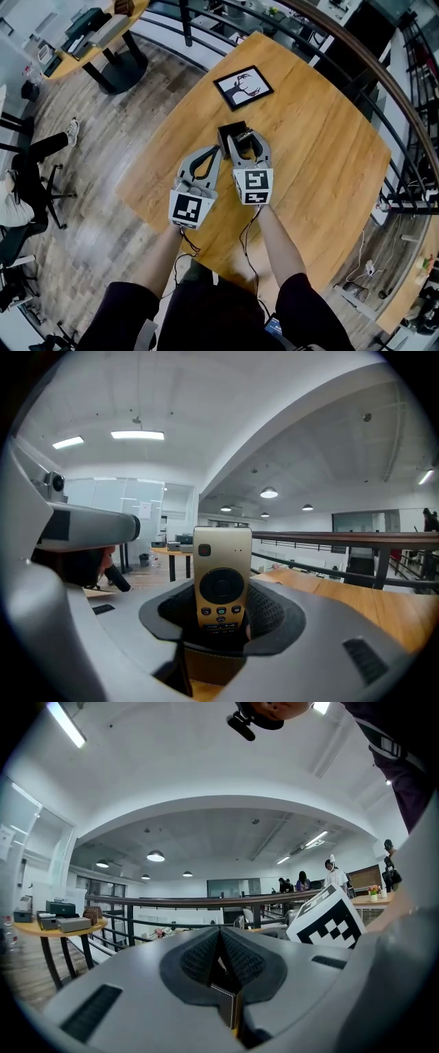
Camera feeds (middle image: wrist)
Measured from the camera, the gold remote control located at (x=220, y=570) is 0.1 metres away.
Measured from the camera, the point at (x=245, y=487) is 4.4 metres away.
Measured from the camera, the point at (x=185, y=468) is 3.1 metres away.
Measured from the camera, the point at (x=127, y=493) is 2.5 metres away.
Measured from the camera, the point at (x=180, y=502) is 4.4 metres away.
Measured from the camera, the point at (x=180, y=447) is 2.6 metres away.
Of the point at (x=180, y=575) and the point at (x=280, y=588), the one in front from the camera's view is the point at (x=280, y=588).
